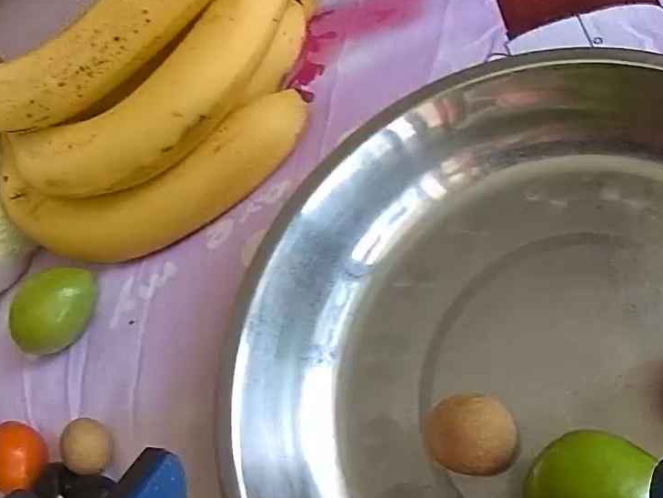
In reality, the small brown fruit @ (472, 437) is 0.028m wide.
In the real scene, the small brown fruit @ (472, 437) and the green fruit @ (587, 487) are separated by 0.038m, point to point.
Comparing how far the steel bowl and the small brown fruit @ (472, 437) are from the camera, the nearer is the small brown fruit.
